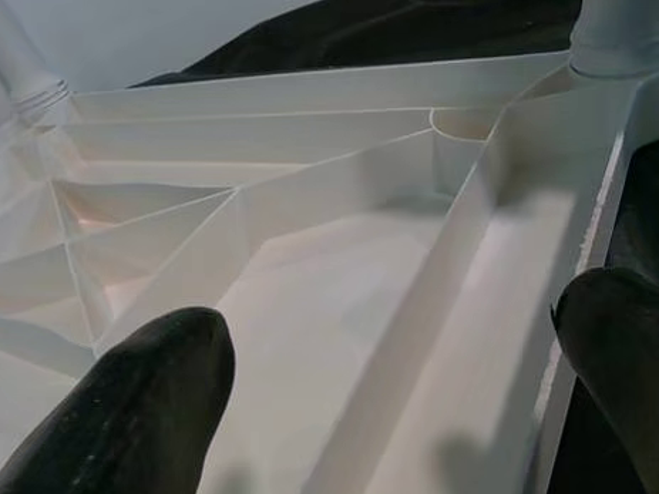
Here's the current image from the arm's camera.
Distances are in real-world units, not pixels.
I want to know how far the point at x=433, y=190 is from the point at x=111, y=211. 7.5 inches
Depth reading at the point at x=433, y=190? 10.3 inches
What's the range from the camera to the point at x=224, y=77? 18.5 inches
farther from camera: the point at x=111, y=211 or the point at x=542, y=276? the point at x=111, y=211
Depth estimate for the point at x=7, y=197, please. 16.4 inches
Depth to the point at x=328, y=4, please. 20.9 inches
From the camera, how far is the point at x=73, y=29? 21.1 inches
